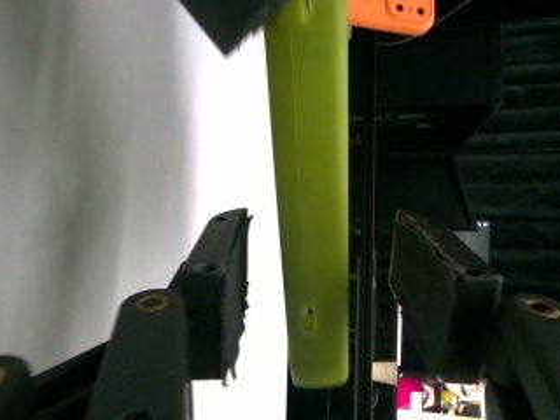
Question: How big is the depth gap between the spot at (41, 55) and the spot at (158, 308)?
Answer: 1.9 inches

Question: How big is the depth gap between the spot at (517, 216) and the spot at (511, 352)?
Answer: 73.5 inches

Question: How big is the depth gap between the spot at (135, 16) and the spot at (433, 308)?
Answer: 2.9 inches

